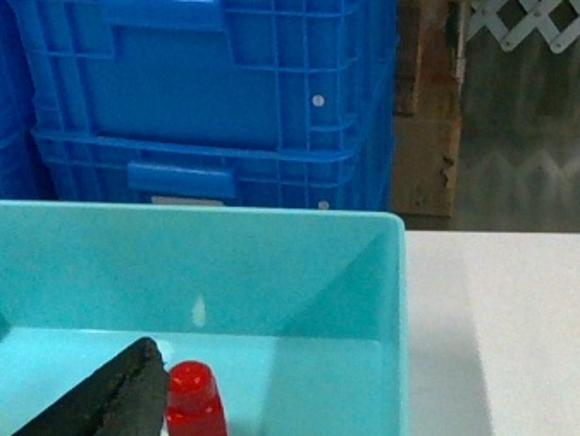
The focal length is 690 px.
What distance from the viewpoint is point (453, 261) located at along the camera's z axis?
0.564m

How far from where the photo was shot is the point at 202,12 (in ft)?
1.899

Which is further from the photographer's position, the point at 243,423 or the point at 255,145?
the point at 255,145

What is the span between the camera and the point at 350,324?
476 mm

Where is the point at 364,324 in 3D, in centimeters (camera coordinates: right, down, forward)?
(5.1, 7.4, 47.5)

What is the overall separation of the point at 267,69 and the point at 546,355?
331mm

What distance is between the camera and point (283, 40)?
591mm

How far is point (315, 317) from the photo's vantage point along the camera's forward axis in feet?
1.566

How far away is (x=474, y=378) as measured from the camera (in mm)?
447

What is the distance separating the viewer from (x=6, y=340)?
50.0cm

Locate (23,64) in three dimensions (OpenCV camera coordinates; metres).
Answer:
(-0.248, -0.144, 0.683)

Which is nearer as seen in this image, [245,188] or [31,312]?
[31,312]

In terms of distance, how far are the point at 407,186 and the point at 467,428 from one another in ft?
2.301

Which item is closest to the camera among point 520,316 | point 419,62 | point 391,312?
point 391,312

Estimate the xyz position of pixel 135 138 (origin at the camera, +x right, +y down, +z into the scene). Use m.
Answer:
(-0.145, -0.074, 0.676)

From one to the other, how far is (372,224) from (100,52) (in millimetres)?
332

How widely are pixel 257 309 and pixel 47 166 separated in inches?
14.20

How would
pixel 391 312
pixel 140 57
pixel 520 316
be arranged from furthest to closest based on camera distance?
pixel 140 57 → pixel 520 316 → pixel 391 312

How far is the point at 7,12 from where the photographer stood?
65.4 centimetres

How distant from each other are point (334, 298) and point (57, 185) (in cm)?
37.4

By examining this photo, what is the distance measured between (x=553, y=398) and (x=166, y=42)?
16.89 inches

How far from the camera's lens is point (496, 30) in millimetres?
1409

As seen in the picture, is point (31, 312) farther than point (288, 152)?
No
